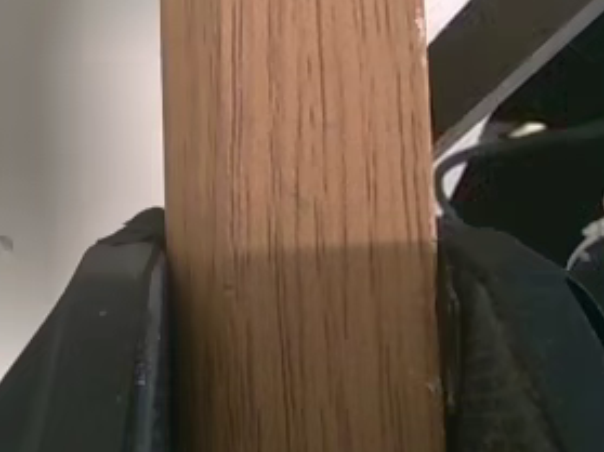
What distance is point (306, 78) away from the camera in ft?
0.265

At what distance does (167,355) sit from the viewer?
8.2 cm

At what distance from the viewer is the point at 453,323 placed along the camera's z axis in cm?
8.1

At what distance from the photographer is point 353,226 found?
0.080m

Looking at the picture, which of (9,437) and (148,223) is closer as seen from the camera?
(9,437)

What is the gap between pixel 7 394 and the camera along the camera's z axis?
0.221 feet

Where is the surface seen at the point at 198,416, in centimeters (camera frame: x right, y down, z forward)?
(-1.0, 1.8, 8.2)

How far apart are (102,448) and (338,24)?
0.045 metres

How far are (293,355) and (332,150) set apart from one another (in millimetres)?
19

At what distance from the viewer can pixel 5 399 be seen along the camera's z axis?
6.7cm

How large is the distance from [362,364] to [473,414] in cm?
1.0

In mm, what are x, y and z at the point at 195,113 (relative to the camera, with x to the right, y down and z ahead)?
(-10, -11, 82)

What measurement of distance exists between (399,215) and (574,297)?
0.055 ft

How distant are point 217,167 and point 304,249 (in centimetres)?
1.1

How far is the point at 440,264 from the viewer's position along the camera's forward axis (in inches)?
3.32

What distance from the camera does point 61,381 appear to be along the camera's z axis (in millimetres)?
67

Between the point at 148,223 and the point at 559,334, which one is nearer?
the point at 559,334

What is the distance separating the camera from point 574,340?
0.232 feet

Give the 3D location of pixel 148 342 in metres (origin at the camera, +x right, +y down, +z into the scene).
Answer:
(-0.013, 0.010, 0.072)

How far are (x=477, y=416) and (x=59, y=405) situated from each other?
3.5 cm
